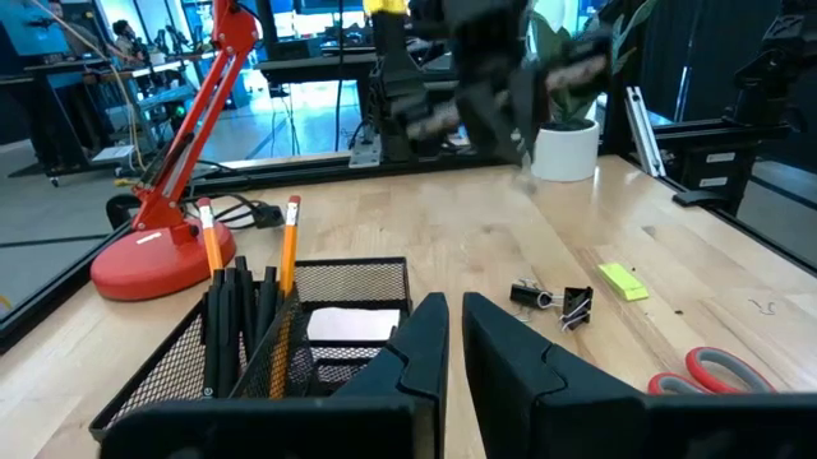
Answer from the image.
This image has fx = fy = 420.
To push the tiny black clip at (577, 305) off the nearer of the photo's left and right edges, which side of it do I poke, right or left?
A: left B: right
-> A
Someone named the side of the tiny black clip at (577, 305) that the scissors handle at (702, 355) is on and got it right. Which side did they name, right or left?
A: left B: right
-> B
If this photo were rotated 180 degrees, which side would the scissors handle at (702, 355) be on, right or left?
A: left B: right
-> A
